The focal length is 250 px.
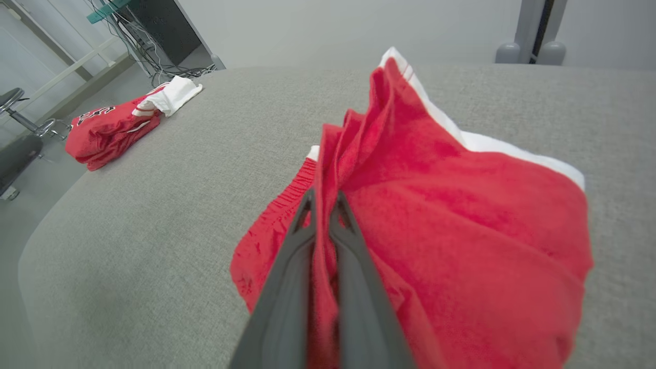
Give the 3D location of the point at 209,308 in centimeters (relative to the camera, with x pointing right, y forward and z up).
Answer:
(-8.6, 18.2, -9.3)

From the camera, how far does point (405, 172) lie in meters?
0.137

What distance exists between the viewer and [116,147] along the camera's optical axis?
0.383 metres

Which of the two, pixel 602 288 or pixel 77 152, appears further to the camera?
pixel 77 152

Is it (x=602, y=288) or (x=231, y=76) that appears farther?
(x=231, y=76)

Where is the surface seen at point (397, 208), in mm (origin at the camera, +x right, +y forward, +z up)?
(36, 126, -13)

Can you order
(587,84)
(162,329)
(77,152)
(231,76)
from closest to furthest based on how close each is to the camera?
(162,329)
(587,84)
(77,152)
(231,76)

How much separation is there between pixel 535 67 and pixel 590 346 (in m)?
0.258

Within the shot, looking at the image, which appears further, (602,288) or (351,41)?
(351,41)

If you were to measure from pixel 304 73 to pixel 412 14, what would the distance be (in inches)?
11.97

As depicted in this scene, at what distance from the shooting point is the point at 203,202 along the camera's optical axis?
25.0cm

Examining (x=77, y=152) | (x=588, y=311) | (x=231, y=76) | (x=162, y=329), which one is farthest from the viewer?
(x=231, y=76)

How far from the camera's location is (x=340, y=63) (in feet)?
2.305

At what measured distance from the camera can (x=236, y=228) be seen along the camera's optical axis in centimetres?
21.5

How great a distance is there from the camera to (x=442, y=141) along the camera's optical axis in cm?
14.0

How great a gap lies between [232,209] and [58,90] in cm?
374.3

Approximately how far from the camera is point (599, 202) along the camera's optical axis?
142 millimetres

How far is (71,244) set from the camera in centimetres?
30.1

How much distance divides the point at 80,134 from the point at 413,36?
635 millimetres

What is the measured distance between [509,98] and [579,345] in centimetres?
19.4

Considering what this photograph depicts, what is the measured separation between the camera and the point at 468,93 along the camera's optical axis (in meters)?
0.240

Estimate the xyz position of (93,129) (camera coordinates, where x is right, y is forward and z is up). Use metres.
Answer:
(-0.340, 0.351, 0.077)

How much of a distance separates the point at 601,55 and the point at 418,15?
0.328 m
